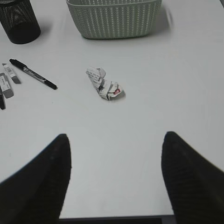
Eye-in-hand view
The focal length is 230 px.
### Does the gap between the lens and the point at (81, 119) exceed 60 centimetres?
No.

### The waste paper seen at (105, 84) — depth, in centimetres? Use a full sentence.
From the lens, the waste paper seen at (105, 84) is about 42.3 centimetres away.

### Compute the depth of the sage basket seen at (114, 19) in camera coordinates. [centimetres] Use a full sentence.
From the lens, the sage basket seen at (114, 19) is about 46.7 centimetres away.

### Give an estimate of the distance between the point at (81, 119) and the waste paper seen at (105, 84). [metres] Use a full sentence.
The segment joining the point at (81, 119) and the waste paper seen at (105, 84) has a length of 0.080 metres.

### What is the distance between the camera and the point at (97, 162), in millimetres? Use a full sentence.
The point at (97, 162) lies at roughly 349 millimetres from the camera.

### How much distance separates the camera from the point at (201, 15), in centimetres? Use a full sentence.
Looking through the camera, the point at (201, 15) is about 54.4 centimetres away.

